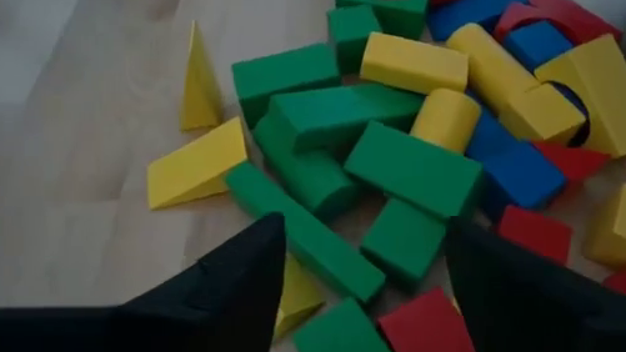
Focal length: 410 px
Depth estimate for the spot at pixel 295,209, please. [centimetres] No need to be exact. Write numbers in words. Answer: twenty centimetres
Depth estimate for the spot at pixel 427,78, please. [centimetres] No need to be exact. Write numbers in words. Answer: twenty-three centimetres
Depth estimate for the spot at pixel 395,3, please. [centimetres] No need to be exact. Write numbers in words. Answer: twenty-six centimetres
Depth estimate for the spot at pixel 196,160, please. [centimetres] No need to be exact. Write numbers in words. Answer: twenty-three centimetres
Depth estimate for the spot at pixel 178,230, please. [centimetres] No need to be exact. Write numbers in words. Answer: twenty-two centimetres
